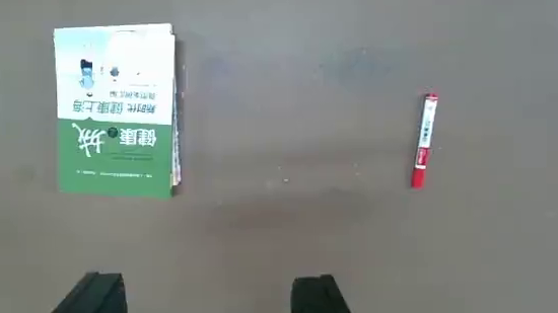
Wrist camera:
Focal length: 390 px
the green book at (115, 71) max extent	9.7 inches
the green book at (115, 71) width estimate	6.8 inches
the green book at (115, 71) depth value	22.1 inches
